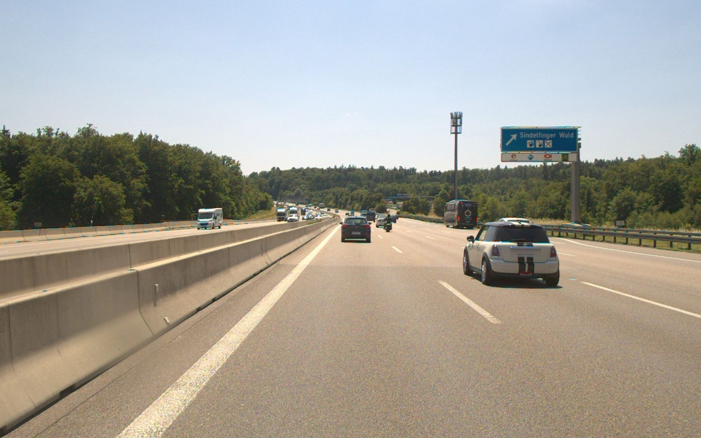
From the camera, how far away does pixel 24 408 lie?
4902 millimetres

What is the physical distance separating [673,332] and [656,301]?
3.90 m

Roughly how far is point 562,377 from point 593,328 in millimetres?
3141

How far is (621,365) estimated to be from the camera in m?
7.04

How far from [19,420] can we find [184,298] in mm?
5213

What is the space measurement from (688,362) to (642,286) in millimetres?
8554

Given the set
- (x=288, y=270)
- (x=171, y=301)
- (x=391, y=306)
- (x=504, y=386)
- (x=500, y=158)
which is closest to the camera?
(x=504, y=386)

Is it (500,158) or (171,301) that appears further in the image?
(500,158)

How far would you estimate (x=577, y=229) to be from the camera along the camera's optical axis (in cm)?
5762

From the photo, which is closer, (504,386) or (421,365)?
(504,386)

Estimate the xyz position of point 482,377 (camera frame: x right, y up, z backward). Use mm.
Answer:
(1274, -1457, -6424)

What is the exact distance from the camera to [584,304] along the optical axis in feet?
39.1

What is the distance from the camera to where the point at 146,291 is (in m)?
8.27

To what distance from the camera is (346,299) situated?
12359 millimetres

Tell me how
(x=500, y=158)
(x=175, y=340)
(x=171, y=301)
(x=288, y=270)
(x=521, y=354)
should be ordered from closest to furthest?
(x=521, y=354)
(x=175, y=340)
(x=171, y=301)
(x=288, y=270)
(x=500, y=158)

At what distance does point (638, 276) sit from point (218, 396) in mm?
15059

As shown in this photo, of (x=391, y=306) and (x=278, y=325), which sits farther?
(x=391, y=306)

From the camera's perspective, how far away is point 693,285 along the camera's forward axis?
1552 centimetres

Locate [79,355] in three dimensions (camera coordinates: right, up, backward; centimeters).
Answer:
(-245, -118, -610)

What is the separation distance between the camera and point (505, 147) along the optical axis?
194 ft

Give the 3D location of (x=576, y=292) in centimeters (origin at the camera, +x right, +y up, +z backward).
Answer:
(471, -146, -1380)

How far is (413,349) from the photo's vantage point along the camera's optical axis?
781 centimetres

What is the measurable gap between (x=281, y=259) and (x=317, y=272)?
4.94 meters
